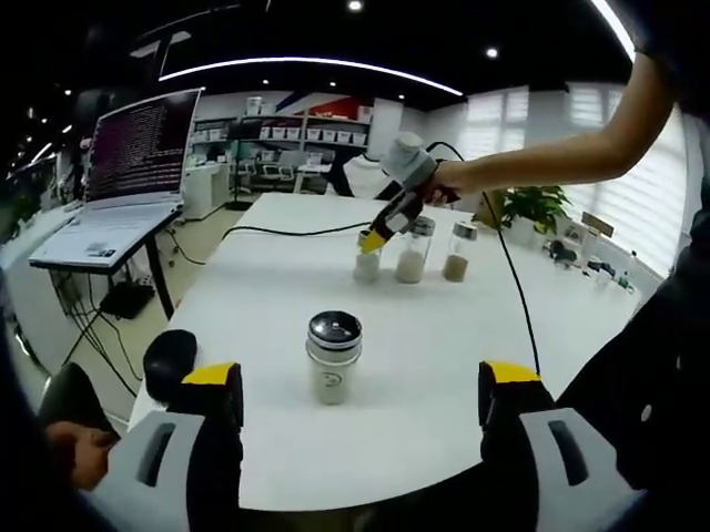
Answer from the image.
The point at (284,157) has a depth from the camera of 3.951 meters.
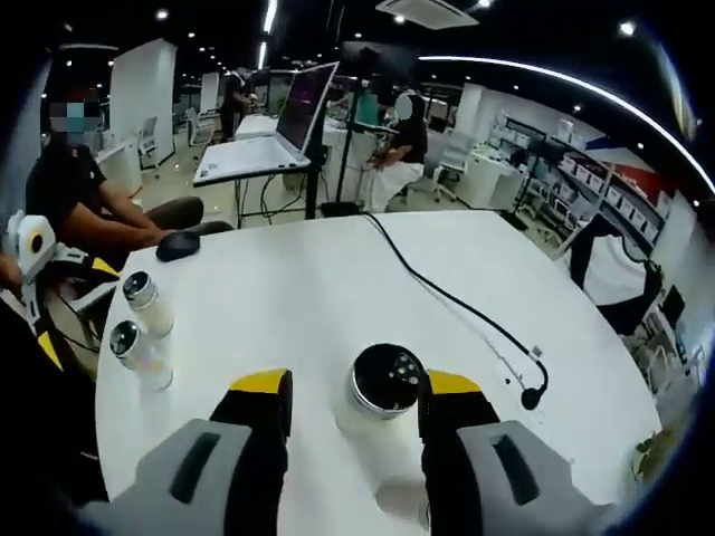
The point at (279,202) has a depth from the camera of 1.988 meters.
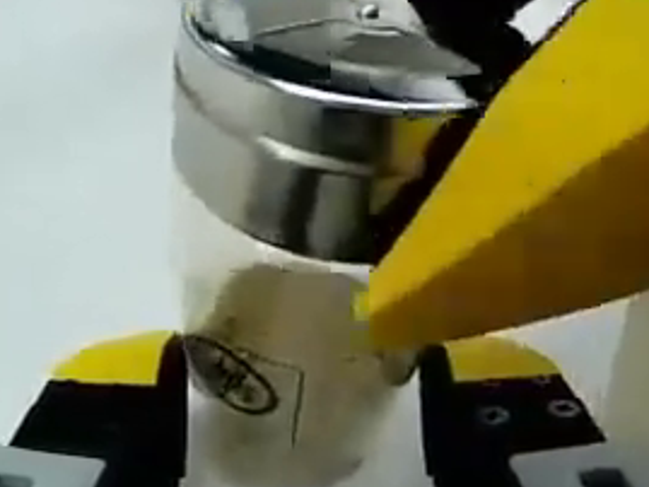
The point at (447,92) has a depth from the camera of 0.061 meters.
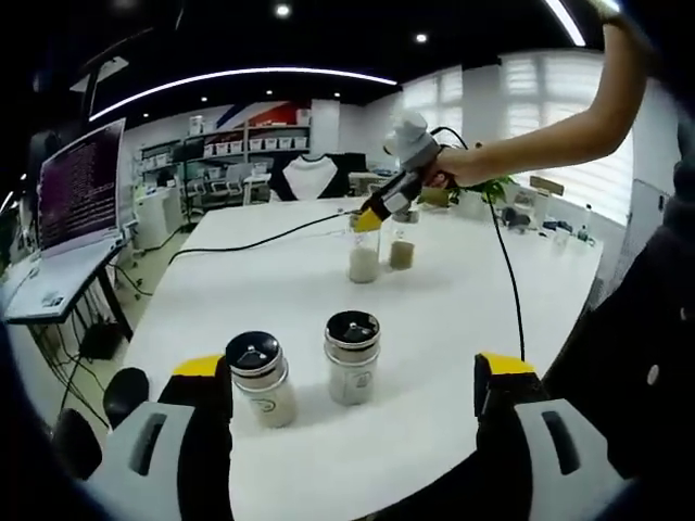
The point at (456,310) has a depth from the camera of 0.337 meters.
